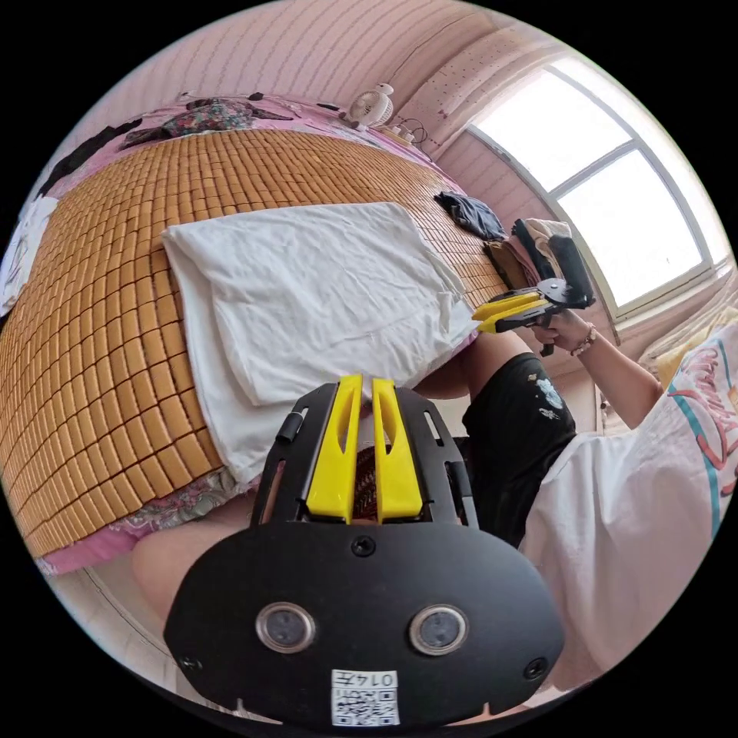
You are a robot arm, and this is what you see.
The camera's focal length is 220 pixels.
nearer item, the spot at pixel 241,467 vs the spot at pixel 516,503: The spot at pixel 241,467
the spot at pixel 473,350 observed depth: 43.5 cm
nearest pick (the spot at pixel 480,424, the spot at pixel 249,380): The spot at pixel 249,380
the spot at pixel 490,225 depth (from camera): 63.1 cm
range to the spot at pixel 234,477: 16.8 cm
